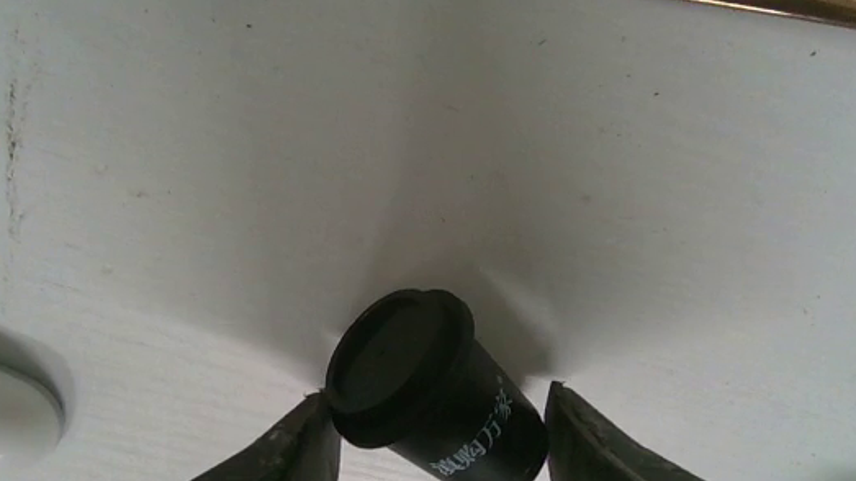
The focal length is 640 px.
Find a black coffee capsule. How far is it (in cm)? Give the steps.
Position in the image: (413, 388)
Opposite edges: (371, 448), (497, 365)
Size in the image = √((497 − 371)² + (448 − 365)²) = 151 px
Physical size ≈ 3.0 cm
Distance = focal length × physical size / size in the image = 640 × 3.0 / 151 = 12.7 cm
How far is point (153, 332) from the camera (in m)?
0.147
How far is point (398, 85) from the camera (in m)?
0.127
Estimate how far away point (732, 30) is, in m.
0.122
